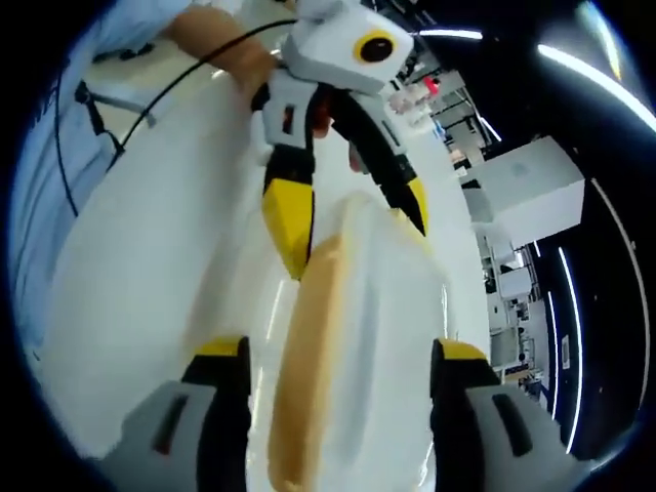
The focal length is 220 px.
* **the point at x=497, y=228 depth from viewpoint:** 2.50 m.
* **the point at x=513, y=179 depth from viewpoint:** 2.23 m.
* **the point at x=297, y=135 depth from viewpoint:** 0.11 m.
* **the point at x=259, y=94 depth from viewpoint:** 0.11 m.
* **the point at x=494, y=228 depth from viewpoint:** 2.51 m.
